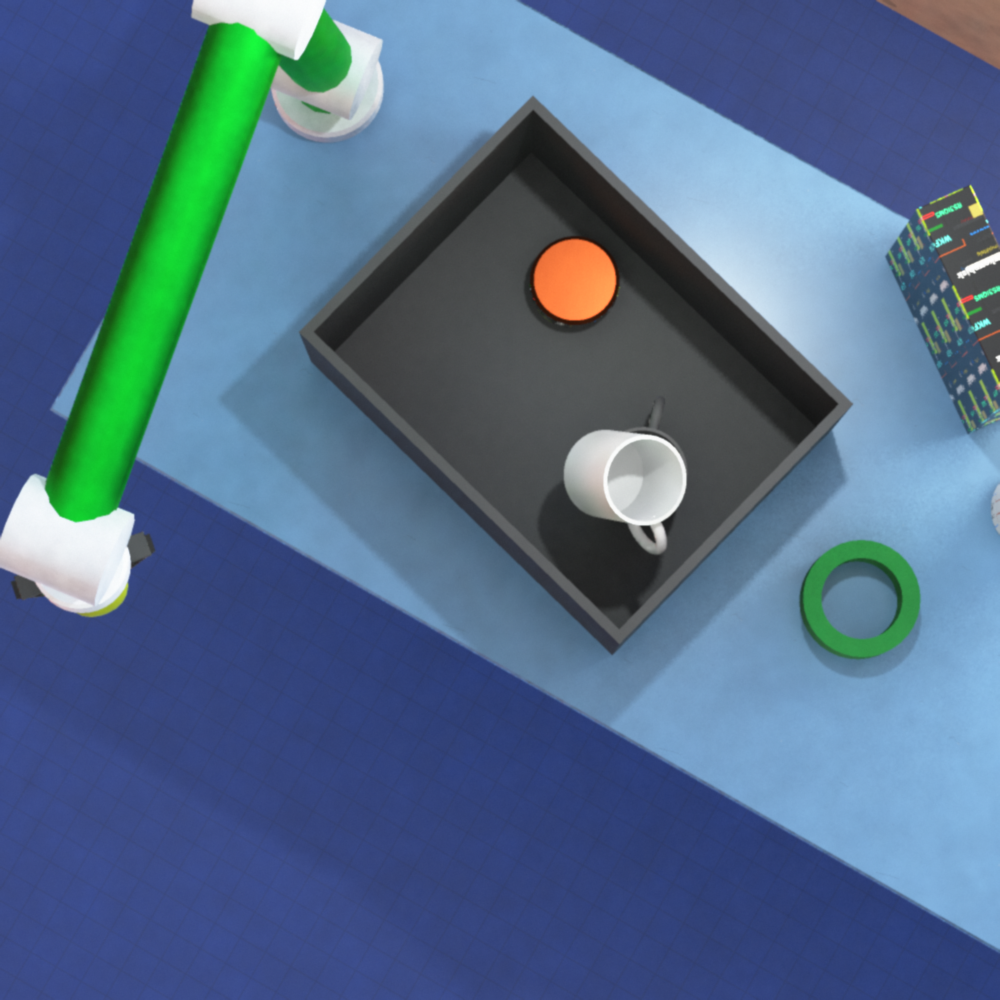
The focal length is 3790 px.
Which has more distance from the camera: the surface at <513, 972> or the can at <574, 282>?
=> surface at <513, 972>
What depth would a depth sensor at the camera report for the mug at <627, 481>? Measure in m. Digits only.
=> 3.48
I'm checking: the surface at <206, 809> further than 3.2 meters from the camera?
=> Yes.
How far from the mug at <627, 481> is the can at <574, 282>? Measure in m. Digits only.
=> 0.22
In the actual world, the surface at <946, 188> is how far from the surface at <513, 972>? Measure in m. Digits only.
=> 1.01
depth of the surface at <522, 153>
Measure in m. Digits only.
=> 3.58
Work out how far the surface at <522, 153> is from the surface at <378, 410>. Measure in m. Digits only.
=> 0.33
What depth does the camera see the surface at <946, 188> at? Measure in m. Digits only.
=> 4.30
